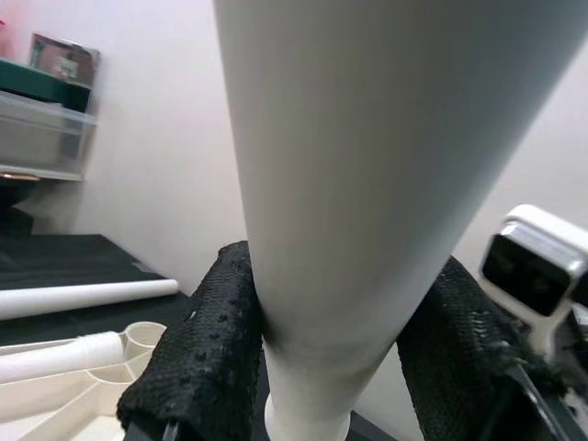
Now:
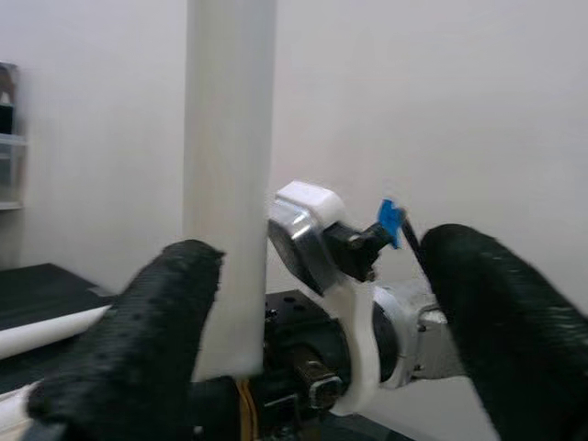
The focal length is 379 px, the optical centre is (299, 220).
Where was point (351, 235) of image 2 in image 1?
moved
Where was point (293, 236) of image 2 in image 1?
moved
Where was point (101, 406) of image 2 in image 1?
on the gripper
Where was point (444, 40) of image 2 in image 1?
hidden
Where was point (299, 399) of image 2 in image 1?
moved
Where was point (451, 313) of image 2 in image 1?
on the gripper
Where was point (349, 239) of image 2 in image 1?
moved
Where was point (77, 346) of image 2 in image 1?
on the gripper
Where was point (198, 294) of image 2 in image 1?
on the gripper
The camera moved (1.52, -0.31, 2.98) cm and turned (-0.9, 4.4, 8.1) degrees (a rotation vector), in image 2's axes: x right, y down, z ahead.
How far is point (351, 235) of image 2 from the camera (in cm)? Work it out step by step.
In image 1: it moved, so can't triangulate
Depth by eye ~ 15.4 cm
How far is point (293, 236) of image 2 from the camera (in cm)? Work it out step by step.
In image 1: it moved, so can't triangulate
Depth by eye ~ 15.8 cm
